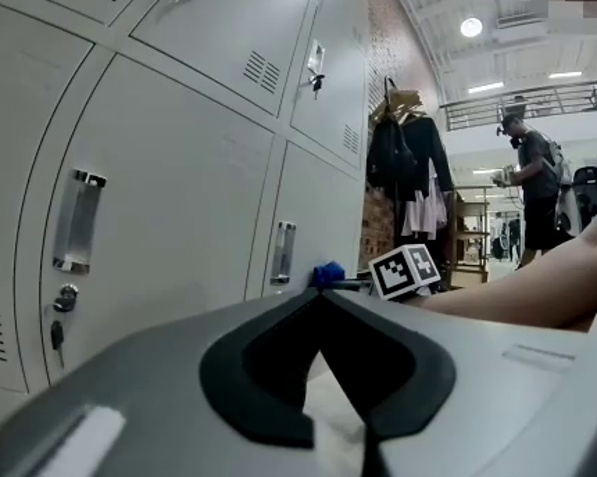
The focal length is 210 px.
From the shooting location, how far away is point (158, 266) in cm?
23.5

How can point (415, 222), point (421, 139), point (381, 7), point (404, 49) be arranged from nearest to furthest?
point (421, 139)
point (415, 222)
point (381, 7)
point (404, 49)

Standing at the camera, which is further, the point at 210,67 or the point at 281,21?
the point at 281,21

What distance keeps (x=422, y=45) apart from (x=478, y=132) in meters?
2.496

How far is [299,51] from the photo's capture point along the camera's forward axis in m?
0.340

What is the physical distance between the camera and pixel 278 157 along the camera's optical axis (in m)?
0.340

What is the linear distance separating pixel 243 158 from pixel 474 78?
6.024 m

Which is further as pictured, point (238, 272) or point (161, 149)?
point (238, 272)

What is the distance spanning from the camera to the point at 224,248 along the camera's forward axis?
0.293m

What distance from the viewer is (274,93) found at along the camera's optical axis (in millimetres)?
316

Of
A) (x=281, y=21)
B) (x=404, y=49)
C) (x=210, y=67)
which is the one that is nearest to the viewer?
(x=210, y=67)

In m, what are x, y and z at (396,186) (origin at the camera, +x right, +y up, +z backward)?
(0.573, 0.290, -1.116)

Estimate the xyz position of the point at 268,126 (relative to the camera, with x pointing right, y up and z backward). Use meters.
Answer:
(-0.054, 0.186, -0.318)

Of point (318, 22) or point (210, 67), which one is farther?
point (318, 22)

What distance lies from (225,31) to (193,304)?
0.418 m

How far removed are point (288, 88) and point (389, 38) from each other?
3.212 m

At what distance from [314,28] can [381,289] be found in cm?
61.3

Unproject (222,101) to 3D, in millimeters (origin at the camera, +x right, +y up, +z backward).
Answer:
(-116, 194, -257)

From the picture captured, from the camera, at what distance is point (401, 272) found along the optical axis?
0.942 feet

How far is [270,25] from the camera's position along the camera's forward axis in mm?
280

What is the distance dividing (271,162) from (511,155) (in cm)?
577.1

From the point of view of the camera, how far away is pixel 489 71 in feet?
8.686

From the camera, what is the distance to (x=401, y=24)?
2.305 meters
